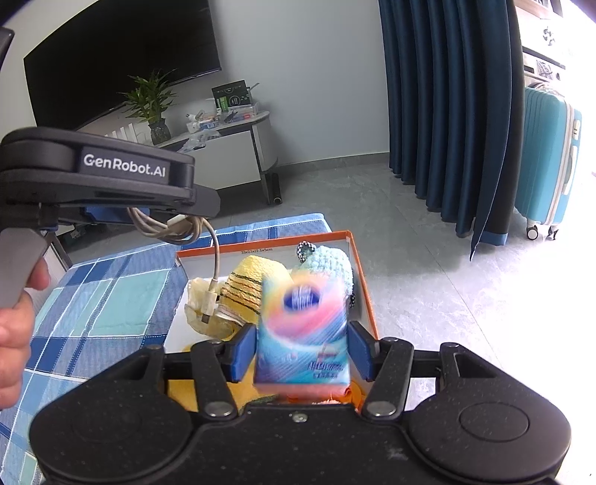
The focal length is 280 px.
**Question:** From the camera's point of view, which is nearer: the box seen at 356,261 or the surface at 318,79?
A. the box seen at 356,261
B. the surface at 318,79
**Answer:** A

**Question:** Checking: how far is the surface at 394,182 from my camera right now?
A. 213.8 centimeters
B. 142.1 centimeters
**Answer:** B

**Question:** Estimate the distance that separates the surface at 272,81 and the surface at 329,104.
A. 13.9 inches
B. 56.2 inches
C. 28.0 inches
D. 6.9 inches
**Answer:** A

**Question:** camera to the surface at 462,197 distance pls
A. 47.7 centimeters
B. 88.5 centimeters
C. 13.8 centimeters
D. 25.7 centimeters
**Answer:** B

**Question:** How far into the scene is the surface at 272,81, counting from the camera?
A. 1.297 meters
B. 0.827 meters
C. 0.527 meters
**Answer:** A

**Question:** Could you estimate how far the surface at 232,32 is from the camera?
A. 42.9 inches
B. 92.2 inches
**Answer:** A

